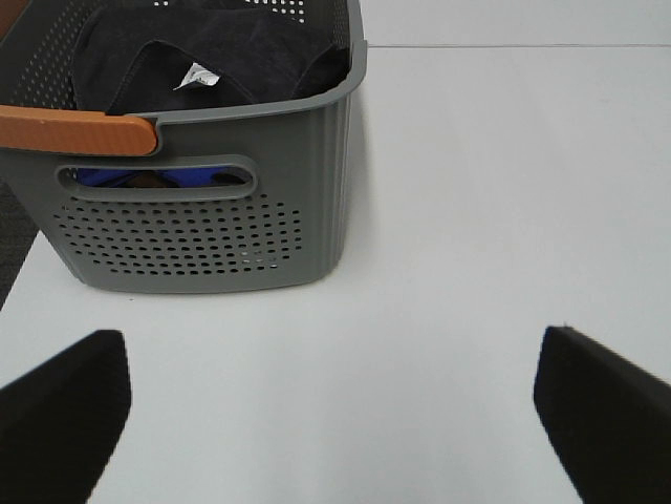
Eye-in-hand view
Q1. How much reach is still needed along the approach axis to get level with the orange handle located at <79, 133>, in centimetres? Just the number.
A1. 16.7

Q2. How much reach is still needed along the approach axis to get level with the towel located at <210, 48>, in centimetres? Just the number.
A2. 40.9

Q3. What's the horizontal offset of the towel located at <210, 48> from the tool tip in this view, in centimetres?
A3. left by 10.8

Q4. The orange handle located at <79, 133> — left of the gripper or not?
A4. yes

